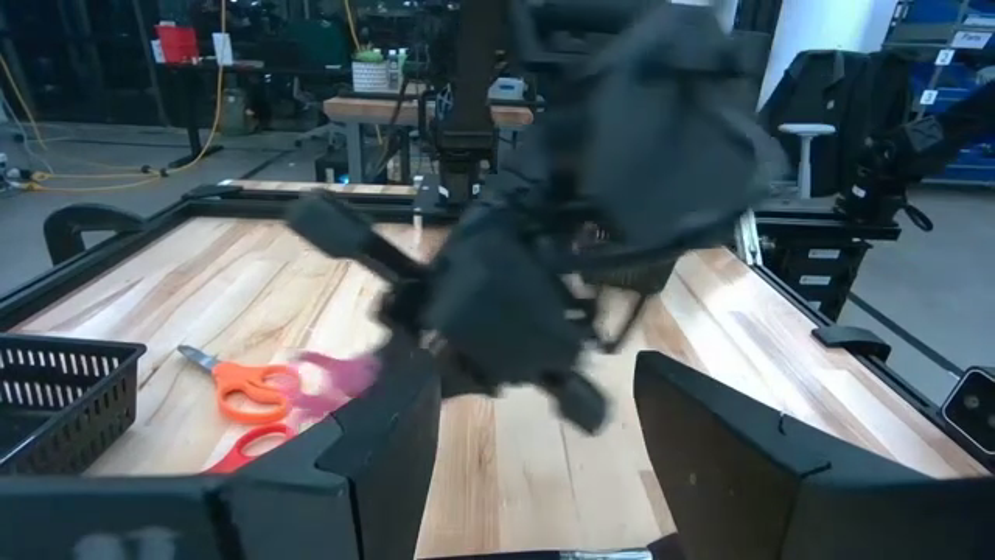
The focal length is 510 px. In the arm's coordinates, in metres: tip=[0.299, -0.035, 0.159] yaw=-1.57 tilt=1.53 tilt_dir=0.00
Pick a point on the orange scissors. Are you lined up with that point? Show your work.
Orange scissors: at (260, 381)
Spot straight below the gripper: below the image
Offset right in the image ~ -0.179 m
Offset up in the image ~ 0.216 m
Image right, in the arm's axes = (cos(yaw), sin(yaw)) = (cos(-1.57), sin(-1.57)) = (0.001, -1.000)
Image up, in the arm's axes = (-sin(yaw), cos(yaw)) = (1.000, 0.001)
Move = offset right * image right + offset up * image up = -0.179 * (0.001, -1.000) + 0.216 * (1.000, 0.001) = (0.216, 0.179) m
Target = tip + move = (0.299, -0.035) + (0.216, 0.179) = (0.515, 0.144) m
Length of the move = sqrt(0.216**2 + 0.179**2) = 0.281 m
Lined up (within 0.02 m)? 0.281 >= 0.02, so no
